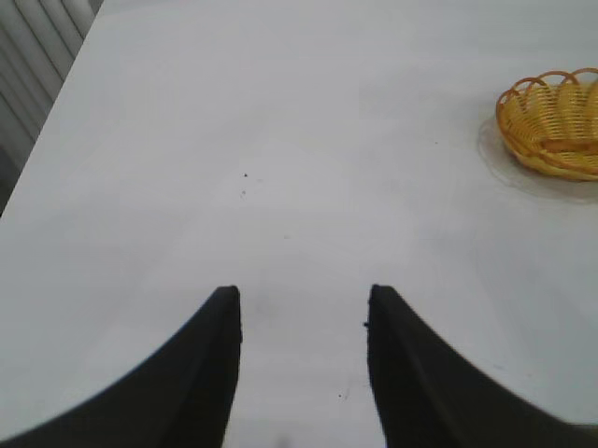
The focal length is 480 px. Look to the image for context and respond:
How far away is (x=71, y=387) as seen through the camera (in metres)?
0.320

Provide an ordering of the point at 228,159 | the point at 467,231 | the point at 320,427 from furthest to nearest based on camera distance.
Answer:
the point at 228,159 → the point at 467,231 → the point at 320,427

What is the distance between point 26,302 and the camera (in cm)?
35.4

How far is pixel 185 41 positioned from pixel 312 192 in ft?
0.821

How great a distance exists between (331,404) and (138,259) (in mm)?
180

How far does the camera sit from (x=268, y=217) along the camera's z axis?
0.396 meters

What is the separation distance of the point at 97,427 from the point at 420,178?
383 millimetres

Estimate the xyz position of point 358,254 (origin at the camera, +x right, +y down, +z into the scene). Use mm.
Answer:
(42, 33, 376)

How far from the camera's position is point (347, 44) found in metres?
0.527

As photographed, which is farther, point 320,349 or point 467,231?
point 467,231

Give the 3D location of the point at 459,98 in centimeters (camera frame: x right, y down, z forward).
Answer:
(15.2, -11.2, 47.8)

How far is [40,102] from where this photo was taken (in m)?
0.663

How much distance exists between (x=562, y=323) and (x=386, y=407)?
0.958ft

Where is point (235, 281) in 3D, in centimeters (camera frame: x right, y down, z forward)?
(-5.2, 5.2, 36.3)

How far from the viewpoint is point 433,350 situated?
0.089 metres

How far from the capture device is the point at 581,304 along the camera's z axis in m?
0.350

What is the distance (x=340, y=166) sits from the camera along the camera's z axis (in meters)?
0.428

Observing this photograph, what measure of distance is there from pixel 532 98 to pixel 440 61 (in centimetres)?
10.8

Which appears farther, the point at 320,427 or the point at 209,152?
the point at 209,152

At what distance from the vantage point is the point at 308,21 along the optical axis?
0.550 metres

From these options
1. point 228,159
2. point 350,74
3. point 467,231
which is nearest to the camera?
point 467,231

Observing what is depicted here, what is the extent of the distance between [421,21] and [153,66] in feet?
0.988

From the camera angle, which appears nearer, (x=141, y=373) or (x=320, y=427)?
(x=141, y=373)
